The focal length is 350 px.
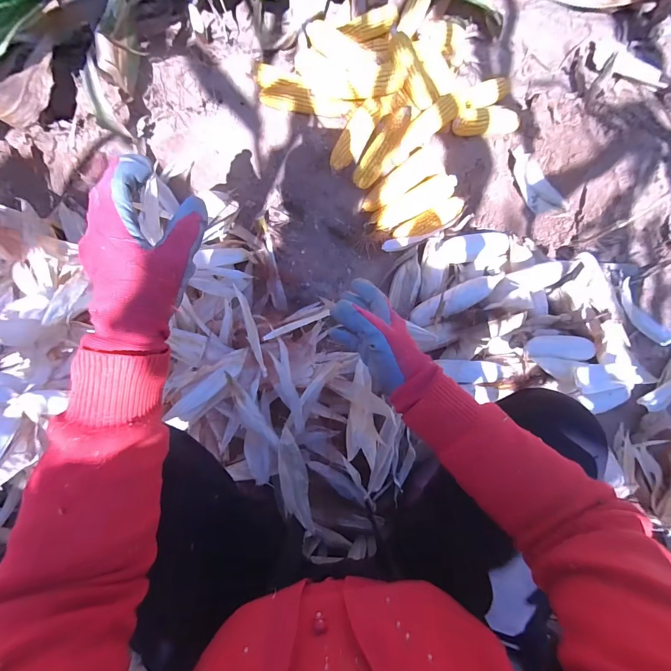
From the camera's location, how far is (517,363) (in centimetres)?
74.3

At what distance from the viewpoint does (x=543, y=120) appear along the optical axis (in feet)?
2.975

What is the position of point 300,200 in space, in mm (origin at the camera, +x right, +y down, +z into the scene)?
(-84, -321, 839)

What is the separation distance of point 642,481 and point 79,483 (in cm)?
96.6

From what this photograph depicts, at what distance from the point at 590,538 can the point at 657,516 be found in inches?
26.79

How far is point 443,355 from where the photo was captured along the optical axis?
0.740 meters

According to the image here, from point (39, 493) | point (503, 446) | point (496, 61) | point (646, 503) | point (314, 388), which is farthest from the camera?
point (496, 61)

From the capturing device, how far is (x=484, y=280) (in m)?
0.764

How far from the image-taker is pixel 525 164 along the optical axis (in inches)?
34.83

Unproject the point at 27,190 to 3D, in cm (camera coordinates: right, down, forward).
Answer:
(-73.6, -34.8, 84.4)

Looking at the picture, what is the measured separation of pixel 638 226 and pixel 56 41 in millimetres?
1428

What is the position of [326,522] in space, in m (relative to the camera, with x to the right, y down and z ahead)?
(-0.017, 0.360, 0.682)

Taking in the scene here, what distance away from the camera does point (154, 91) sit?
31.41 inches

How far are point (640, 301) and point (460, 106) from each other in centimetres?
65.8

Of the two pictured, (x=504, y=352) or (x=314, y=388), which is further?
(x=504, y=352)

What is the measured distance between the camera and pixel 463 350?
0.727 m

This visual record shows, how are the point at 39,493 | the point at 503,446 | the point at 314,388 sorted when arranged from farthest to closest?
the point at 314,388, the point at 503,446, the point at 39,493

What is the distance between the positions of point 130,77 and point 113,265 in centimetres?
83.1

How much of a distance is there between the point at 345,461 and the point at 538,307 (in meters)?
0.570

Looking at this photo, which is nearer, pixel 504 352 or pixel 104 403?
pixel 104 403

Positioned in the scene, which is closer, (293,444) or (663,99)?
(293,444)

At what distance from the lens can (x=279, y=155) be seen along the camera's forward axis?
2.683ft

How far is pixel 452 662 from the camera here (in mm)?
217
